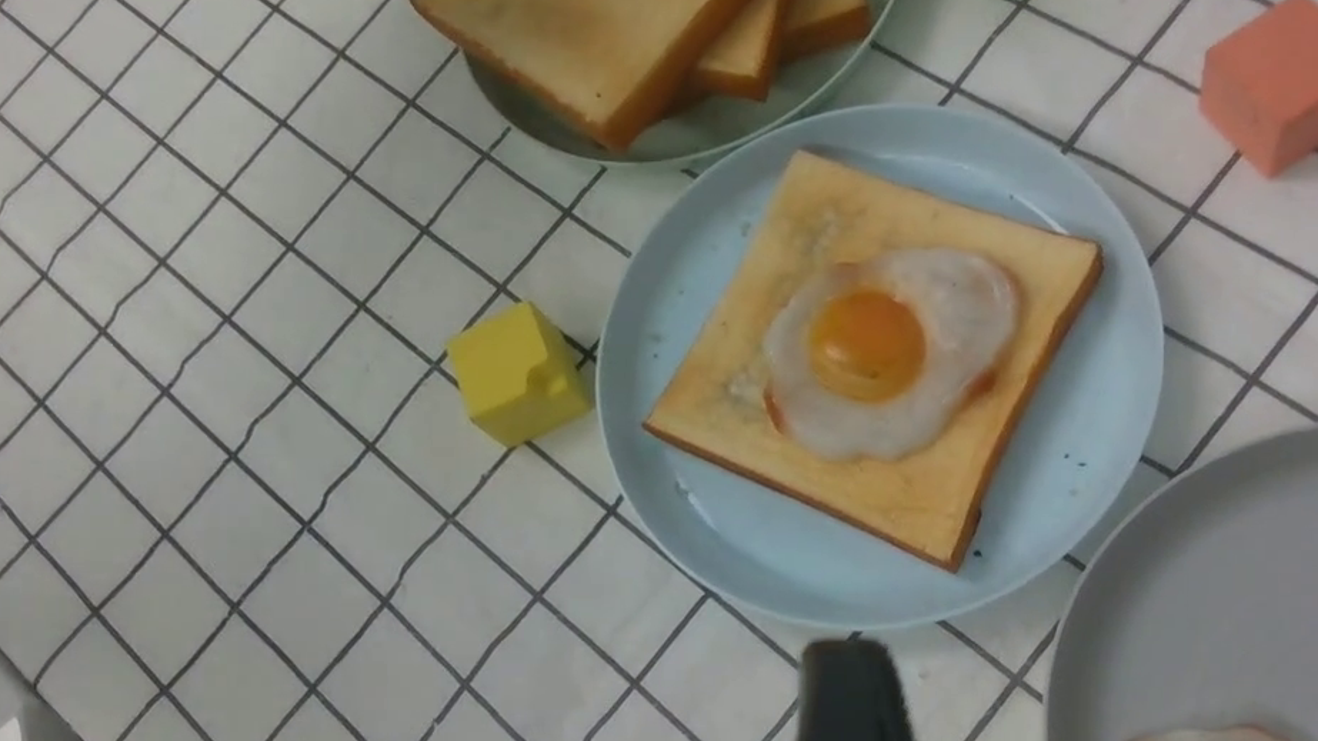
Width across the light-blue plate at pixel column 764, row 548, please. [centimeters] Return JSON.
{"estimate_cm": 18.7}
